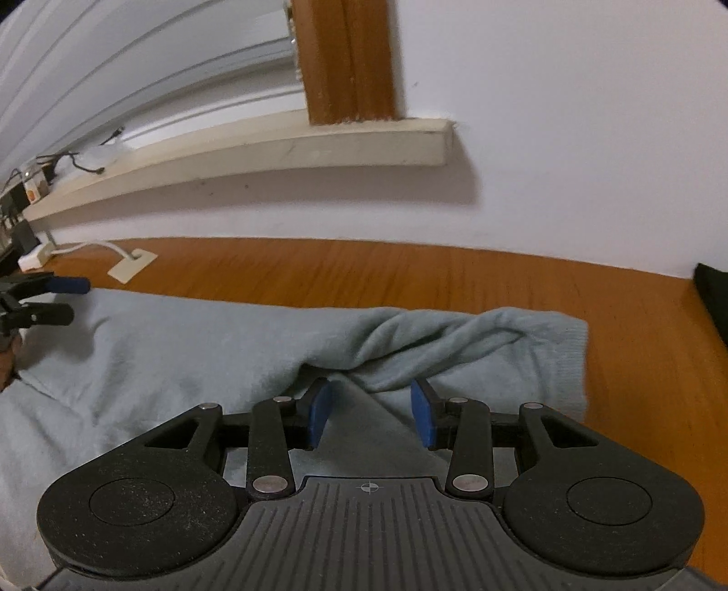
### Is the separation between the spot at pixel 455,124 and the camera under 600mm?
Yes

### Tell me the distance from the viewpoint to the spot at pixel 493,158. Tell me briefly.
Estimated at 237mm.

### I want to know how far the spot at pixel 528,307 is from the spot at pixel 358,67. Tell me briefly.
Roughly 215mm in a straight line.

